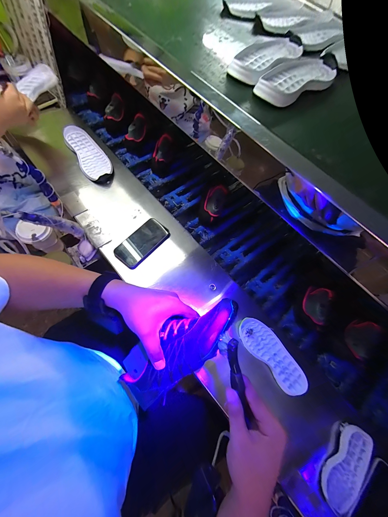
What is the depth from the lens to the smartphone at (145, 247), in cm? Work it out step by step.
Edges: (121, 262), (162, 224)
Physical span across the view ≈ 16.2 cm
Apparent span = √((162 - 121)² + (262 - 224)²) = 56 px
Focal length ≈ 200 px
Depth = focal length × physical span / apparent span = 200 × 16.2 / 56 = 57.9 cm
